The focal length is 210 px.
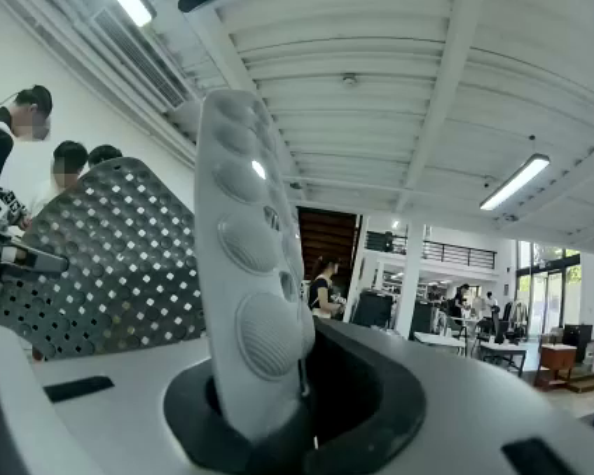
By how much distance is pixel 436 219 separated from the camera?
3207 mm

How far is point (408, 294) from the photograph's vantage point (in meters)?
3.067

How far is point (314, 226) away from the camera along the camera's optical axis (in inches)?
178.70

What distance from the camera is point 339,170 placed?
2917 millimetres

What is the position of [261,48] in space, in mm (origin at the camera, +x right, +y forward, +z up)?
(-294, 1267, 1468)

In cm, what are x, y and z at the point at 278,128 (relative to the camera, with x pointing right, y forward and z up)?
(-22.9, 226.9, 127.6)

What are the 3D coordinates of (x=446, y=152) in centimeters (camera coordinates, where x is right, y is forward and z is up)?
(161.7, 187.0, 89.3)

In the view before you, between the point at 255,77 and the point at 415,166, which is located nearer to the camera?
the point at 255,77

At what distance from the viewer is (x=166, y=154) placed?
2560 millimetres

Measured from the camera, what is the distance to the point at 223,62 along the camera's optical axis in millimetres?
1261

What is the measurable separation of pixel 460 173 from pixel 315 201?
232.7cm

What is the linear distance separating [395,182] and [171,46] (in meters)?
3.139

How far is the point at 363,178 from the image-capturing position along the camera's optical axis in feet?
9.762

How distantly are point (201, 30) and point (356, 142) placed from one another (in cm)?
185.2

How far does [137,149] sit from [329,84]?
2402 millimetres

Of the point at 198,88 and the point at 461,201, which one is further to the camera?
the point at 461,201

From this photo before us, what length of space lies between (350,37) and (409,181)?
180.6 centimetres

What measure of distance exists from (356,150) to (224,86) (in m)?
1.635

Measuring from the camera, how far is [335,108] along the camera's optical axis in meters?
1.772

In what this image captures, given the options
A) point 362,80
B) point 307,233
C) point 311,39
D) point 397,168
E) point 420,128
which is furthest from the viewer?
point 307,233

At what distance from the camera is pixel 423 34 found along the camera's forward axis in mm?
854

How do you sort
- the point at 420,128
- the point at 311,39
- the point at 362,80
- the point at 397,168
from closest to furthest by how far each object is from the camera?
the point at 311,39, the point at 362,80, the point at 420,128, the point at 397,168

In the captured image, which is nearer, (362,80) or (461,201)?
(362,80)
